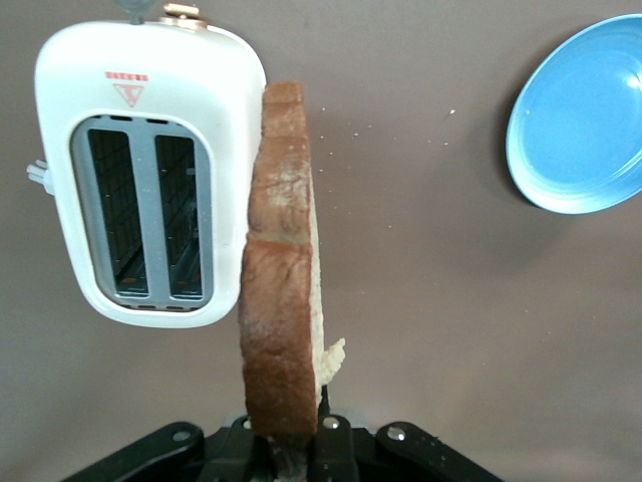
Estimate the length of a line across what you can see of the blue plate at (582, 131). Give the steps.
True span ~ 18.9 cm
Edges: (573, 35), (573, 214)
Apparent span = 214 - 35 = 179 px
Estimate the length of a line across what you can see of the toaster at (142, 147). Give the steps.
True span ~ 21.7 cm
Edges: (123, 322), (156, 21)
Apparent span = sqrt((156 - 123)**2 + (322 - 21)**2) = 303 px
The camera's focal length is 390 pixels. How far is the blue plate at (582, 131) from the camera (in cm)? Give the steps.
Depth = focal length * true span / apparent span = 390 * 18.9 / 179 = 41.2 cm
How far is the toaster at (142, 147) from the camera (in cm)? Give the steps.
Depth = focal length * true span / apparent span = 390 * 21.7 / 303 = 27.9 cm
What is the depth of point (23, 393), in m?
0.56
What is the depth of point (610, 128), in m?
0.42
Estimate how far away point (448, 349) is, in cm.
56.8
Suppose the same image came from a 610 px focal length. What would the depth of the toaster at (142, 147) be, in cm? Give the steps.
Depth = focal length * true span / apparent span = 610 * 21.7 / 303 = 43.7 cm
